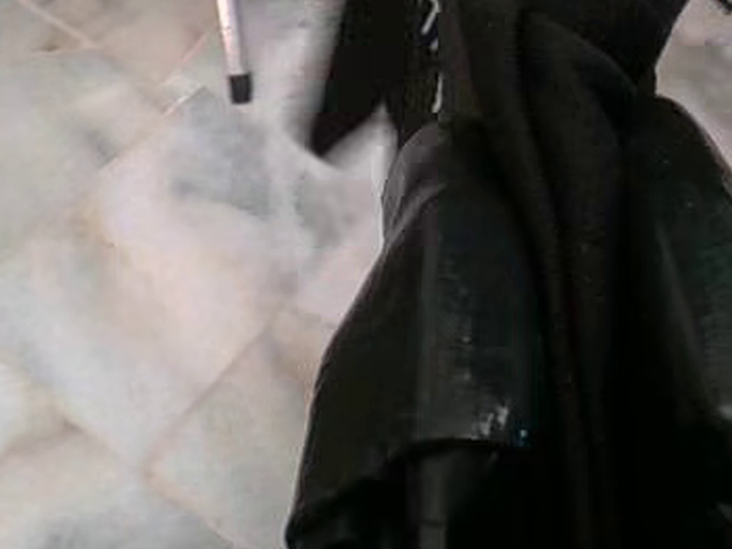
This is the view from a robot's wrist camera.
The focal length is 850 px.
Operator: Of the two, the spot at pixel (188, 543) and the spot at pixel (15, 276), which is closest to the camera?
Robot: The spot at pixel (188, 543)
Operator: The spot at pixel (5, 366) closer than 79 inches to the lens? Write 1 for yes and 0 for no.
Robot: 1
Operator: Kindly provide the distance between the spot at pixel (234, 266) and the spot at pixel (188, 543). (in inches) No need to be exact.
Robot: 11 inches
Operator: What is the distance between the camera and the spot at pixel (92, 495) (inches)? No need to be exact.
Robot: 32 inches
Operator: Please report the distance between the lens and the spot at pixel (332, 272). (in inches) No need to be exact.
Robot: 35 inches
